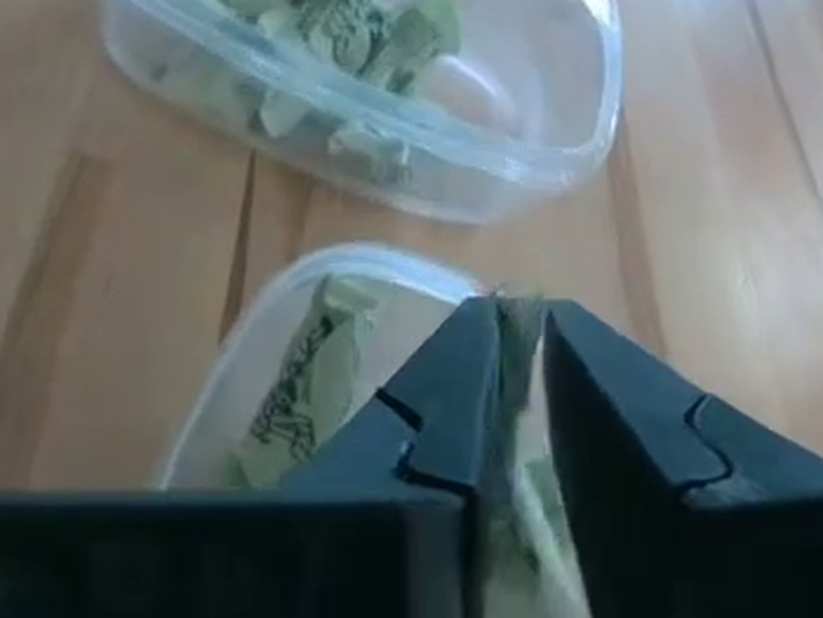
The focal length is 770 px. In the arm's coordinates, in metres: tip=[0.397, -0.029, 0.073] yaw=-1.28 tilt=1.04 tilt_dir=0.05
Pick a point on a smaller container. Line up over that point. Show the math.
Smaller container: pixel (417, 287)
Going straight down, the gripper lands at: (368, 502)
Offset right in the image ≈ -0.009 m (measured parallel to the ground, though from here the point appears right of the landing spot)
Offset up in the image ≈ 0.023 m
Image right, in the arm's axes = (cos(yaw), sin(yaw)) = (cos(-1.28), sin(-1.28)) = (0.287, -0.958)
Image up, in the arm's axes = (-sin(yaw), cos(yaw)) = (0.958, 0.287)
Move = offset right × image right + offset up × image up = -0.009 × (0.287, -0.958) + 0.023 × (0.958, 0.287) = (0.019, 0.015) m
New position = tip + move = (0.397, -0.029) + (0.019, 0.015) = (0.416, -0.014) m
Length of the move = √(0.019² + 0.015²) = 0.024 m
Lined up before the move (within 0.02 m)? 0.024 ≥ 0.02, so no
